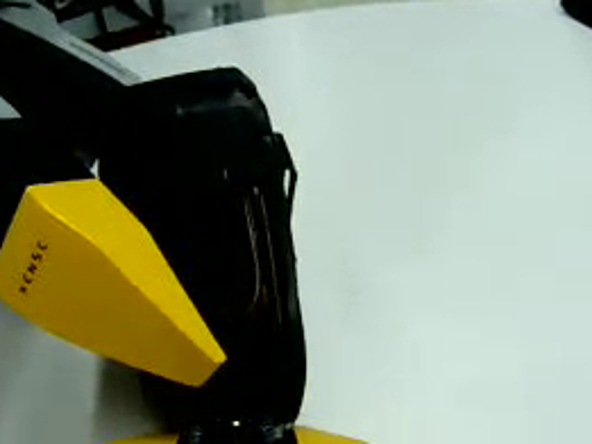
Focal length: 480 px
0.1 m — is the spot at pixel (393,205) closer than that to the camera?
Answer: no
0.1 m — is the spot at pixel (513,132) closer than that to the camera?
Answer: no
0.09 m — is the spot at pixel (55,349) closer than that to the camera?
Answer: no
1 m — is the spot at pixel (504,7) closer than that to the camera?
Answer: yes
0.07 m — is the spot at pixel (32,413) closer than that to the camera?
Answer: no
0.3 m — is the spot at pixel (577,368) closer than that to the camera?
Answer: yes
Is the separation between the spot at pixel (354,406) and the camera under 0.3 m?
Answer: yes
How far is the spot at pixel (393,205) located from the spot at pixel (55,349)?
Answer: 0.153 m
